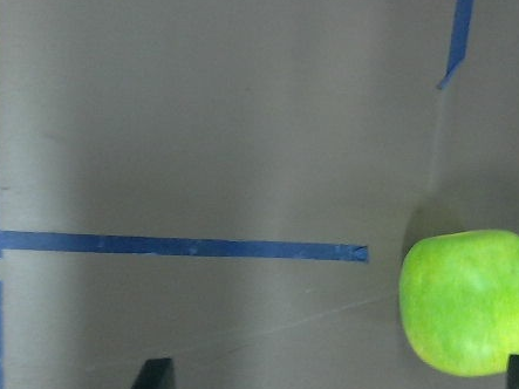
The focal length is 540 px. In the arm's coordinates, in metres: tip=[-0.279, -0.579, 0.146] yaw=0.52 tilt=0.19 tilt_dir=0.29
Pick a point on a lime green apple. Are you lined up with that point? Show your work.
Lime green apple: pixel (480, 300)
Going straight down, the gripper lands at: (269, 235)
Error right in the image ≈ 0.102 m
Error up in the image ≈ -0.029 m
Image right, in the arm's axes = (cos(yaw), sin(yaw)) = (cos(0.52), sin(0.52)) = (0.868, 0.497)
Image up, in the arm's axes = (-sin(yaw), cos(yaw)) = (-0.497, 0.868)
Move = error right × image right + error up × image up = 0.102 × (0.868, 0.497) + (-0.029) × (-0.497, 0.868) = (0.103, 0.026) m
New position = tip + move = (-0.279, -0.579) + (0.103, 0.026) = (-0.176, -0.553) m
Distance to move = √(0.103² + 0.026²) = 0.106 m
Lined up (within 0.02 m)? 0.106 ≥ 0.02, so no
